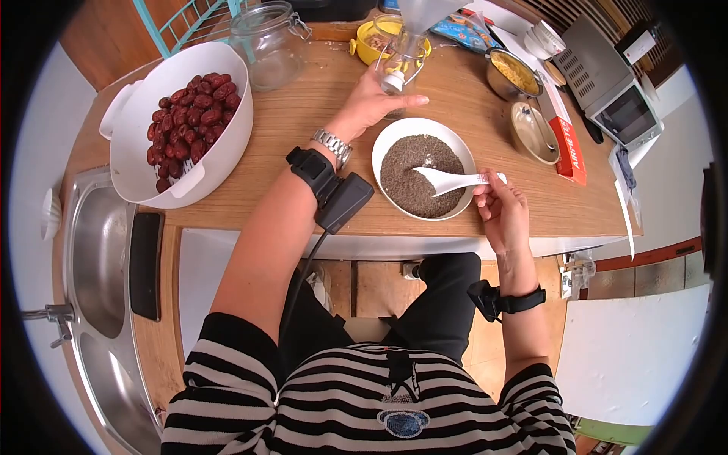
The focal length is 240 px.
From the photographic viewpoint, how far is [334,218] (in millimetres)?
245

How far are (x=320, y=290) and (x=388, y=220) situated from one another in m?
0.67

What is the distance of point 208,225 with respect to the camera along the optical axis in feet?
0.88

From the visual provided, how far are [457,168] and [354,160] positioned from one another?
0.14m

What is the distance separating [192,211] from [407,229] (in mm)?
299

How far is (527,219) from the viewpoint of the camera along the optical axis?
24.0 cm

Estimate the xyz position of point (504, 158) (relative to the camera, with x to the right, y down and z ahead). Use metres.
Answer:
(0.243, -0.106, 0.340)

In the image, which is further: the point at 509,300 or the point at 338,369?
the point at 509,300

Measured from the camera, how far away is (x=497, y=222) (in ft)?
0.91

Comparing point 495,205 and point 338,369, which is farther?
point 495,205

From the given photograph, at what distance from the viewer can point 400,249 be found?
1.01 m

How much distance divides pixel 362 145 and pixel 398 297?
0.84 m

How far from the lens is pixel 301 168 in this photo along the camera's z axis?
232 mm

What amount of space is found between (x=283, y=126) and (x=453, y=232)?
0.928 feet

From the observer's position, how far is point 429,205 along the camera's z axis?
0.28m

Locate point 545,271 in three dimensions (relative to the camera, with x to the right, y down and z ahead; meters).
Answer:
(1.214, 0.341, 1.188)

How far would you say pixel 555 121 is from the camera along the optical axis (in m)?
0.34

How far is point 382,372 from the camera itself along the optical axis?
21.8 centimetres

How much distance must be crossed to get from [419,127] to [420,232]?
0.15 meters

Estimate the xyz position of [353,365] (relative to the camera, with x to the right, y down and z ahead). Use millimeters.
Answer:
(-11, 155, 217)
